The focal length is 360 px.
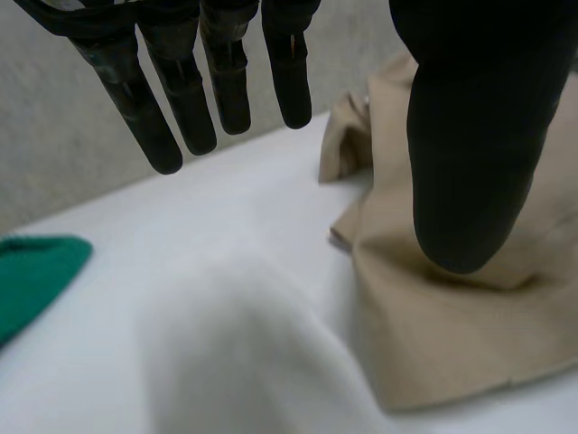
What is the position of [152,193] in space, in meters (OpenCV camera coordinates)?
(-0.225, -0.043, 0.578)

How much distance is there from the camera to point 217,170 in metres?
0.602

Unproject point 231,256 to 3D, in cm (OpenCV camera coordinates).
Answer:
(-5.4, 3.3, 32.6)

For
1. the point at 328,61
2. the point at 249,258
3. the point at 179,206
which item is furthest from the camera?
the point at 328,61

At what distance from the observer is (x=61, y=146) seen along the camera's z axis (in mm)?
584

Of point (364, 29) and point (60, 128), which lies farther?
point (364, 29)

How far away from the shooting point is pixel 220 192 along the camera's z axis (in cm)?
49.1

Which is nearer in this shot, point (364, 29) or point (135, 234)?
point (135, 234)

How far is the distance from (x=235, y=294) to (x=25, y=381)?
15.2cm

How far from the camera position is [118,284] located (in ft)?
1.080

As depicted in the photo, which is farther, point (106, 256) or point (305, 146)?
point (305, 146)

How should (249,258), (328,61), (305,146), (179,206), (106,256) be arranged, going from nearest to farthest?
(249,258) → (106,256) → (179,206) → (305,146) → (328,61)

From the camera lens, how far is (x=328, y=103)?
2.637 ft

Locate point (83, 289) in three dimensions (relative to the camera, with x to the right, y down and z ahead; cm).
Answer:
(-19.5, 6.6, 33.3)

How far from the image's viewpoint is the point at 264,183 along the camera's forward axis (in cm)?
47.8

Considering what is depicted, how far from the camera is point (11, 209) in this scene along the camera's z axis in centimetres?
57.4

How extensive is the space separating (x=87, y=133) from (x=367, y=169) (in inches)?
18.73

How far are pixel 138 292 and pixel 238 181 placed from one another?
0.806ft

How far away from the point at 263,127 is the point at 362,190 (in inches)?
16.43

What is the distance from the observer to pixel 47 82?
0.551 metres

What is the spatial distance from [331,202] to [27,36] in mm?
525

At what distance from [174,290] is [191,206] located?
19.0cm

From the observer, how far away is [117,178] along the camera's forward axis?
25.17 inches
